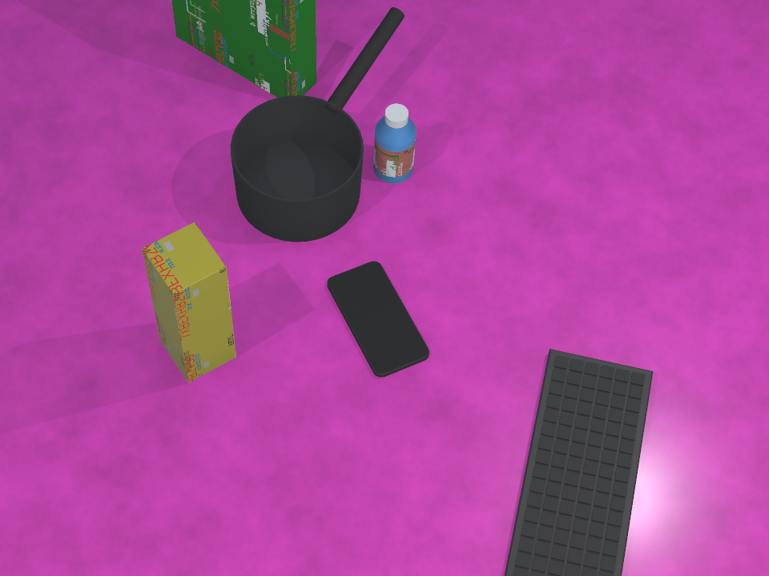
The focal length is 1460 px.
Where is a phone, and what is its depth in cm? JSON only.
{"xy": [377, 319], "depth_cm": 183.8}
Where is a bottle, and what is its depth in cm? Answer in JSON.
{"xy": [394, 145], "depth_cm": 189.0}
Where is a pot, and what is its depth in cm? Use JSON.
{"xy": [304, 156], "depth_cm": 197.4}
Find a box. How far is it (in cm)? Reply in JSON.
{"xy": [191, 301], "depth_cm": 164.7}
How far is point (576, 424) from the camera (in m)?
1.760
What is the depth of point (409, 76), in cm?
205.9
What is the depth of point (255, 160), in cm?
196.8
